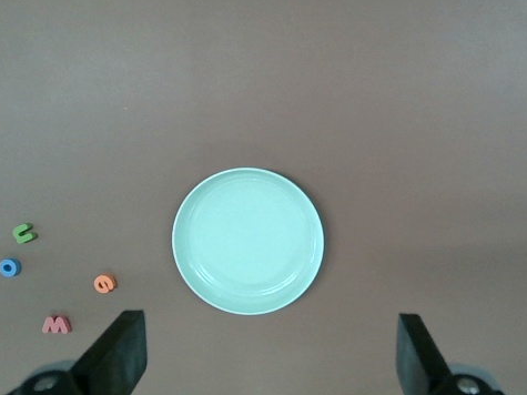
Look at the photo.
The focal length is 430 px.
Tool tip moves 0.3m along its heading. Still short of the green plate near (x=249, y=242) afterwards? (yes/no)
Yes
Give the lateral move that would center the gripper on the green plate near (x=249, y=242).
Left: 5.9cm
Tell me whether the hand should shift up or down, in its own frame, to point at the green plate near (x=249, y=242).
Down
